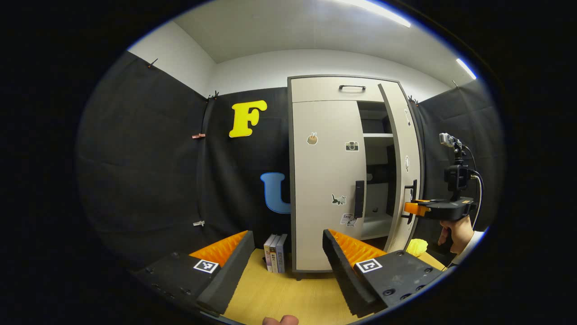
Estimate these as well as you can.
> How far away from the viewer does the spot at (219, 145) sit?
0.956 metres
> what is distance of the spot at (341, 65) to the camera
1.143 metres
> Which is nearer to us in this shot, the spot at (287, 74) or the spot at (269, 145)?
the spot at (269, 145)
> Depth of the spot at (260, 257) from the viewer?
0.802 metres
